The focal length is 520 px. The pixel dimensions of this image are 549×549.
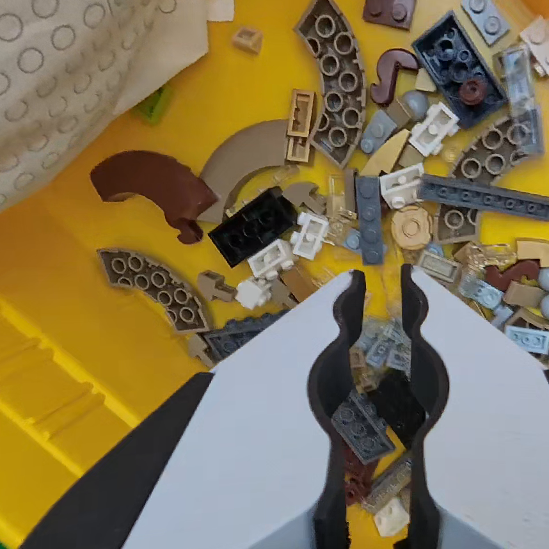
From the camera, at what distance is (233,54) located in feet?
0.66

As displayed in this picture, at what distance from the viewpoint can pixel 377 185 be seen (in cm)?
17.6

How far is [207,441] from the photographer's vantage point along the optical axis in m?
0.08

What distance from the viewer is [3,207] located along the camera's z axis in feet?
0.54

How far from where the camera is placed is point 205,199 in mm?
202

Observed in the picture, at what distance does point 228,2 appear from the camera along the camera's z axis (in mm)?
195

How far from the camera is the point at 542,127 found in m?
0.16

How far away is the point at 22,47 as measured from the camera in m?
0.13

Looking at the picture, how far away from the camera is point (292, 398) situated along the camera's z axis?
0.292ft
